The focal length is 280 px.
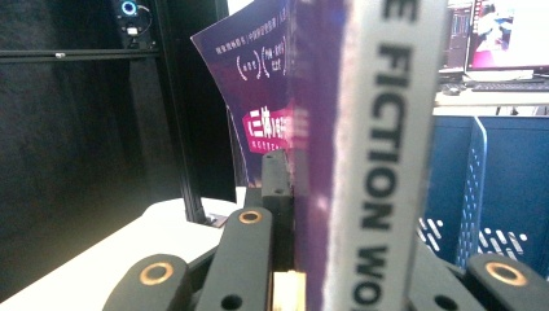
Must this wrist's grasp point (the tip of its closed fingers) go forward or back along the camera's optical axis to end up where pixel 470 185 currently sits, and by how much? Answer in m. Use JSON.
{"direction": "forward", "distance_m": 0.175}

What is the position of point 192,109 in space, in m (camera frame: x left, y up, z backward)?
(0.442, 0.247, -1.522)

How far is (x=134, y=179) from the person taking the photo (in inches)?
57.73

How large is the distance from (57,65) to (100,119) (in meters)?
0.266

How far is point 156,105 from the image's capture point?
1512mm

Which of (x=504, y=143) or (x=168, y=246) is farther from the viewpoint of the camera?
(x=168, y=246)

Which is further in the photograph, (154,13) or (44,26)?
(154,13)

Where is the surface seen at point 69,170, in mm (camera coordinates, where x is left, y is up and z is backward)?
(861, -64, -1174)

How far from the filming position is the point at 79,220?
1.228 meters

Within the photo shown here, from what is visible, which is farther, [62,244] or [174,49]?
[174,49]

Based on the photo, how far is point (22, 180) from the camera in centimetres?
103.3

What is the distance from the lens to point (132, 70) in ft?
4.598

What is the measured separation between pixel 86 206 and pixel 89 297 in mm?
943

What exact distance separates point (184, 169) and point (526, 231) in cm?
151.4

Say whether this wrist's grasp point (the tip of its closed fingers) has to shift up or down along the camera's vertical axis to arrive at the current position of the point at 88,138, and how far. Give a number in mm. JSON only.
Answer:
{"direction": "up", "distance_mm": 82}

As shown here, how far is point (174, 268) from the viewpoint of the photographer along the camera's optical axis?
5.8cm

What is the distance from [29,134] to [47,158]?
0.361 ft

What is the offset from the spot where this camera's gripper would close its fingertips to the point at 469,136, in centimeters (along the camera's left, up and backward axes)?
(-20.7, 2.7, -19.7)

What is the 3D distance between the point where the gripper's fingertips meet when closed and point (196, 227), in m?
0.584

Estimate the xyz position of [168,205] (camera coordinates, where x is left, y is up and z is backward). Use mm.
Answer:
(618, -296, -1653)

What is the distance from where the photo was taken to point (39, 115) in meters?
1.068

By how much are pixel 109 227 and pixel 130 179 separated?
0.816 feet

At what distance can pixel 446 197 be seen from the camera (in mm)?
341

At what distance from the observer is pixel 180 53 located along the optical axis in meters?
1.439

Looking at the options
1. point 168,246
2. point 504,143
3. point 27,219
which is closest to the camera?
point 504,143

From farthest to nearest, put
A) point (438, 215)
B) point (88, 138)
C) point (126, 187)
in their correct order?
point (126, 187)
point (88, 138)
point (438, 215)

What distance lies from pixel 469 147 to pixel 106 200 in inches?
57.59
